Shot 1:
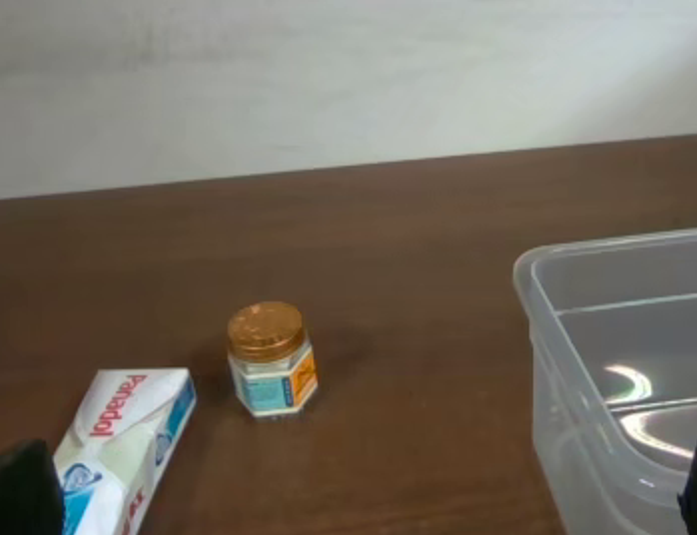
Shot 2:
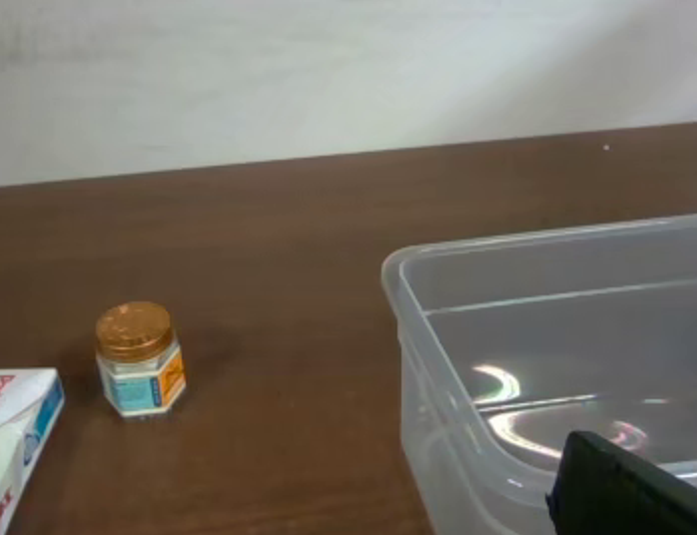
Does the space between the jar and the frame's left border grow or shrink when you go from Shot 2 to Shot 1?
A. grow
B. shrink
A.
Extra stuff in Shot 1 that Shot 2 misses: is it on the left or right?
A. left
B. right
A.
